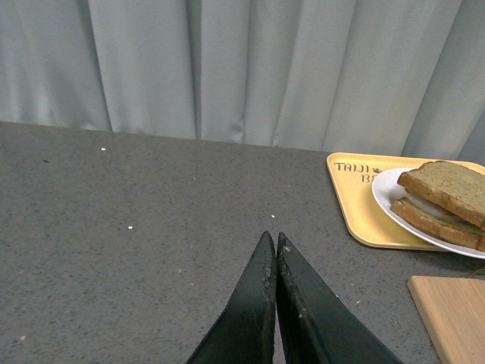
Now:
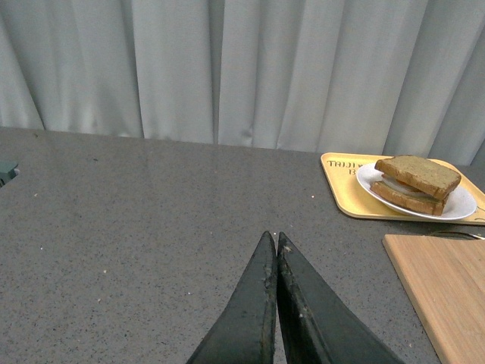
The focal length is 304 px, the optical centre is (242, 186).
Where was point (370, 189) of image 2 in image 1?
[391, 209]
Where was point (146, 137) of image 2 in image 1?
[115, 130]
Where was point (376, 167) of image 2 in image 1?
[399, 182]
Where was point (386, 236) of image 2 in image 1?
[413, 278]
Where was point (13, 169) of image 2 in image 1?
out of view
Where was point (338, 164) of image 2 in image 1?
[348, 167]
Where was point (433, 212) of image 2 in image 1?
[477, 247]
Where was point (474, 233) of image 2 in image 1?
out of view
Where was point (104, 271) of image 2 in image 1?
[19, 340]
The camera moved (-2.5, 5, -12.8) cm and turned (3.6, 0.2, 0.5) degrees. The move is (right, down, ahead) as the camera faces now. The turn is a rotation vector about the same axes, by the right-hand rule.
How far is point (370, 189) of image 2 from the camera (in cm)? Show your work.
In image 1: (391, 209)
Lens distortion: small
With the camera's turn undone = (391, 209) rotated by (-3.6, -0.2, -0.5) degrees = (391, 227)
Shift in y = 227 - 189 = 38 px
Pixels from centre = 227 - 186 = 41 px
Depth = (focal length * move down - pixels from centre * move ahead) / shift = (304 * 5 - 41 * (-12.8)) / 38 = (1520 - (-524.8)) / 38 = 2044.8 / 38 = 53.8 cm
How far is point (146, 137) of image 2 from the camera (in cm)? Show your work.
In image 1: (115, 130)
Lens distortion: small
With the camera's turn undone = (115, 130) rotated by (-3.6, -0.2, -0.5) degrees = (115, 151)
Shift in x = 115 - 146 = -31 px
Pixels from centre = 115 - 242 = -127 px
Depth = (focal length * move right - pixels from centre * move ahead) / shift = (304 * (-2.5) - (-127) * (-12.8)) / (-31) = (-760 - 1625.6) / (-31) = -2385.6 / (-31) = 77.0 cm
